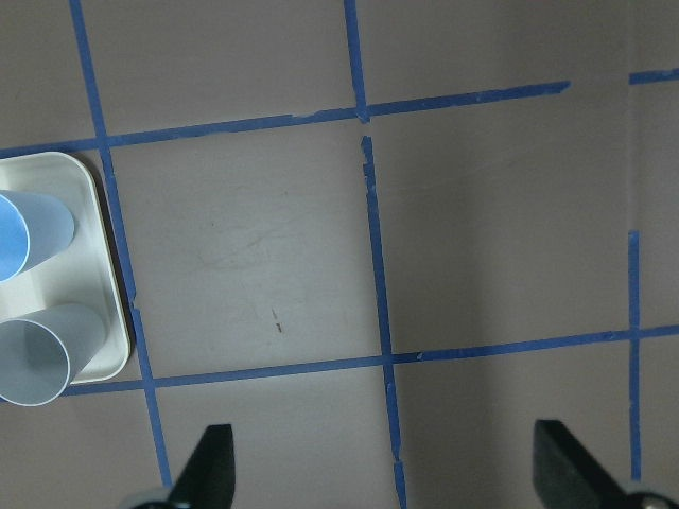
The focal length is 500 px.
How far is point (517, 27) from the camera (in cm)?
42.4
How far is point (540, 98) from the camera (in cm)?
43.8
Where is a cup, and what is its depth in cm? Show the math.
Location: (50, 360)
Opposite edges: (52, 308), (52, 399)
Apparent size = 399 − 308 = 91 px
Physical size ≈ 7.8 cm
Distance = focal length × physical size / apparent size = 500 × 7.8 / 91 = 42.9 cm
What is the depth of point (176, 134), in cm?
44.7
